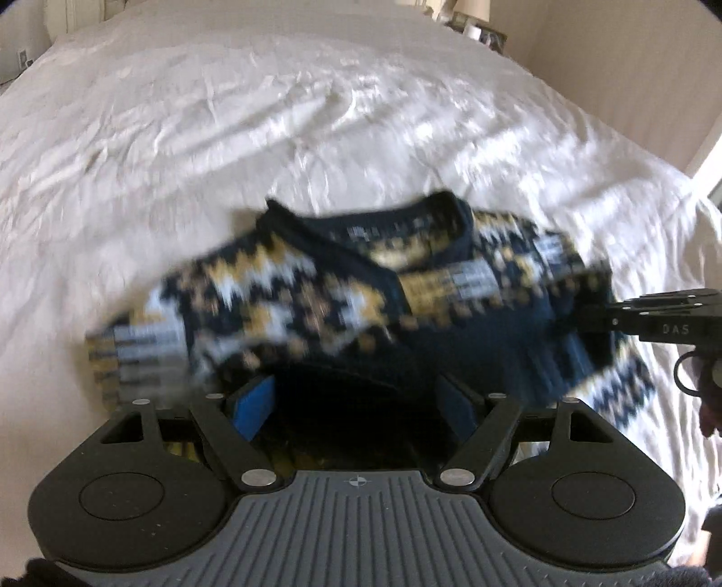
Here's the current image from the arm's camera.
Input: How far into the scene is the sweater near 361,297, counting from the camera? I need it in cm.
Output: roughly 22.1 cm
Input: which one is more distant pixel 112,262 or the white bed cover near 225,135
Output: the white bed cover near 225,135
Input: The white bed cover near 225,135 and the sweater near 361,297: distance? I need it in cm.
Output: roughly 24.8 cm
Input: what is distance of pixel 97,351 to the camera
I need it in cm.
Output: roughly 14.8 cm
